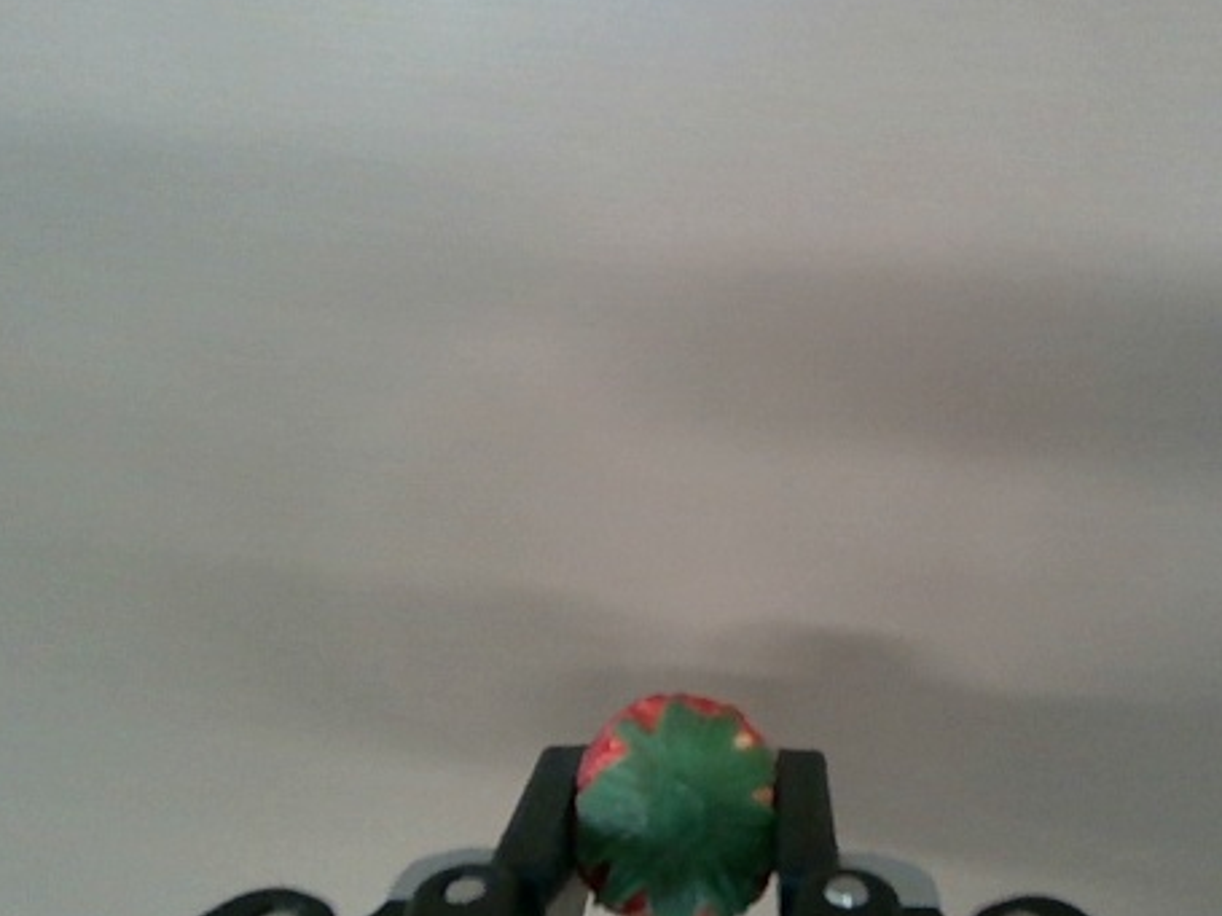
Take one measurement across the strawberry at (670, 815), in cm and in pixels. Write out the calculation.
True span ≈ 2.5 cm
Edges: (576, 815), (772, 815)
Span in pixels = 772 − 576 = 196 px
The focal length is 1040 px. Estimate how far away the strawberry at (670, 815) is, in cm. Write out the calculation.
Depth = focal length × true span / span in pixels = 1040 × 2.5 / 196 = 13.3 cm
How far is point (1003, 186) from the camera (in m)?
0.163
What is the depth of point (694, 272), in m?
0.172
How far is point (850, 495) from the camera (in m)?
0.181
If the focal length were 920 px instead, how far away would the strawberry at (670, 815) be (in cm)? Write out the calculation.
Depth = focal length × true span / span in pixels = 920 × 2.5 / 196 = 11.7 cm
